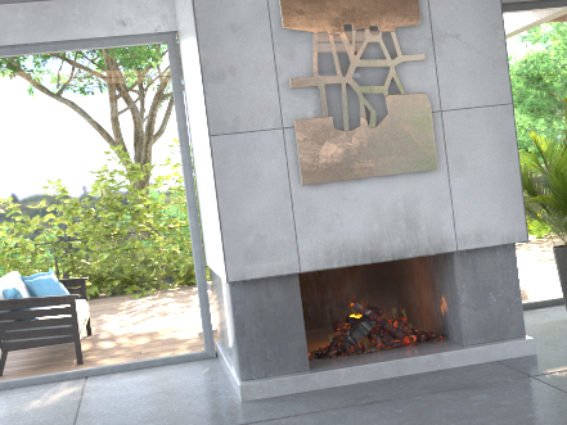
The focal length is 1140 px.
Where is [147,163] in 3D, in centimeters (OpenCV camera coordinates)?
(-109, -40, 941)

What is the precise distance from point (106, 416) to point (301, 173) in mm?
2003

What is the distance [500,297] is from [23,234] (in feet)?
12.7

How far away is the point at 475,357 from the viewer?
7.57 metres

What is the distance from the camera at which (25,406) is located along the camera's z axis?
27.3 ft

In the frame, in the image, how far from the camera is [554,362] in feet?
23.7

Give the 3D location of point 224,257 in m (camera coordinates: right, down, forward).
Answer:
(-0.37, 0.29, 7.34)

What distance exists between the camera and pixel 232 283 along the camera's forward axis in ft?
24.6

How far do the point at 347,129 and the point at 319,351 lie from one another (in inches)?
68.6

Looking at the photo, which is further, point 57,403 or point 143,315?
point 143,315

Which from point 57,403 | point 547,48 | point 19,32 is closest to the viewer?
point 57,403

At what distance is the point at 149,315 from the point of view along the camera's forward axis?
9.43 meters

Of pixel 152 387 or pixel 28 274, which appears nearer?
pixel 152 387

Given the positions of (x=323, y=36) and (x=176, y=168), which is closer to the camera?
(x=323, y=36)

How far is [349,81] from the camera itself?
7396 millimetres

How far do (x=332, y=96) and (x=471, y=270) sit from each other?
1523 millimetres

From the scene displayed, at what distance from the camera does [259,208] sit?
737 centimetres

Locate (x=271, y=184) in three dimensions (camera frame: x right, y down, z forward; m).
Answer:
(-0.07, -0.18, 7.38)

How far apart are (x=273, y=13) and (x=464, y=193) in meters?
1.73

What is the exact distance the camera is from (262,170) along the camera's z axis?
7.37 meters

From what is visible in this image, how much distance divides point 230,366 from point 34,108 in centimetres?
274

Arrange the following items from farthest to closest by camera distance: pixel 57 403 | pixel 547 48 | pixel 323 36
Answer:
pixel 547 48 → pixel 57 403 → pixel 323 36

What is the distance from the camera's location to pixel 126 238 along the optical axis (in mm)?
9399
